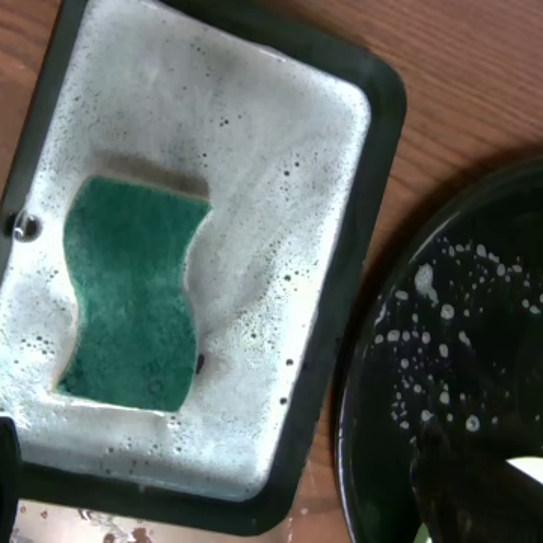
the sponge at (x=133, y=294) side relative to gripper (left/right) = left
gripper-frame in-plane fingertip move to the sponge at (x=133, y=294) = left: 4.3 cm, then down: 4.9 cm
